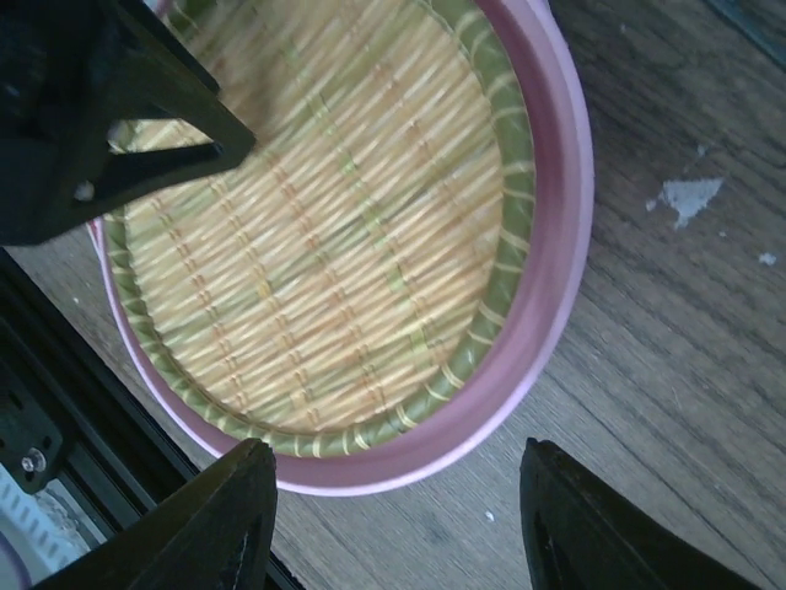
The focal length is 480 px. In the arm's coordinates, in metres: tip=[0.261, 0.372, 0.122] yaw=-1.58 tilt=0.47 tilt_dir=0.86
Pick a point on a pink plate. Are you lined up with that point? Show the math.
Pink plate: at (525, 25)
Spot straight below the gripper: (460, 388)
Offset right in the picture: about 0.013 m
Offset up in the picture: about 0.102 m
Picture right, in the arm's axes = (cos(yaw), sin(yaw)) = (cos(-1.58), sin(-1.58)) = (-0.009, -1.000)
Picture up, in the arm's axes = (-sin(yaw), cos(yaw)) = (1.000, -0.009)
Move = offset right * picture right + offset up * picture up = 0.013 * (-0.009, -1.000) + 0.102 * (1.000, -0.009) = (0.102, -0.014) m
New position = tip + move = (0.261, 0.372) + (0.102, -0.014) = (0.363, 0.358) m
Distance to move = sqrt(0.102^2 + (-0.014)^2) = 0.103 m
Lined up (within 0.02 m)? 0.103 >= 0.02, so no
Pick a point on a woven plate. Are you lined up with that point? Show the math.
Woven plate: at (315, 291)
Spot straight below the gripper: (460, 388)
Offset right in the picture: about -0.059 m
Offset up in the picture: about 0.023 m
Picture right, in the arm's axes = (cos(yaw), sin(yaw)) = (cos(-1.58), sin(-1.58)) = (-0.009, -1.000)
Picture up, in the arm's axes = (-sin(yaw), cos(yaw)) = (1.000, -0.009)
Move = offset right * picture right + offset up * picture up = -0.059 * (-0.009, -1.000) + 0.023 * (1.000, -0.009) = (0.024, 0.059) m
New position = tip + move = (0.261, 0.372) + (0.024, 0.059) = (0.285, 0.431) m
Distance to move = sqrt(0.024^2 + 0.059^2) = 0.064 m
Lined up (within 0.02 m)? 0.064 >= 0.02, so no
